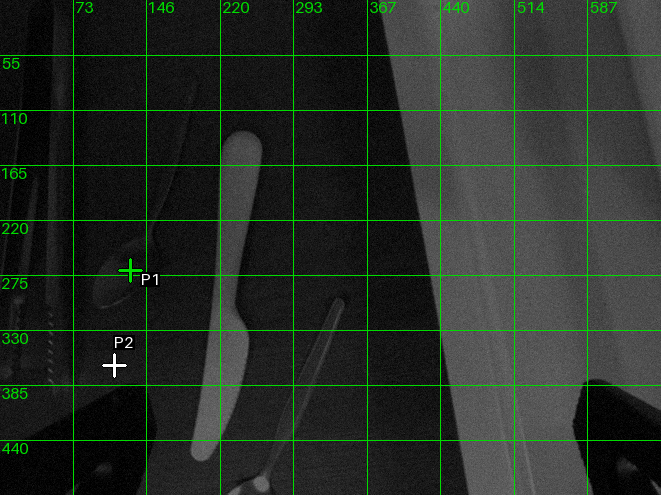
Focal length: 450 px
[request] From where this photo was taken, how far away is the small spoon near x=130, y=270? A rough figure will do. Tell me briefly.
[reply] 0.26 meters.
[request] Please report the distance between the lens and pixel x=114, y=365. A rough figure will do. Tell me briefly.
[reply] Depth: 0.26 meters.
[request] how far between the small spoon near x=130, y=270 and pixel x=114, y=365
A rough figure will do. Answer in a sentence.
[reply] I get 0.05 meters.
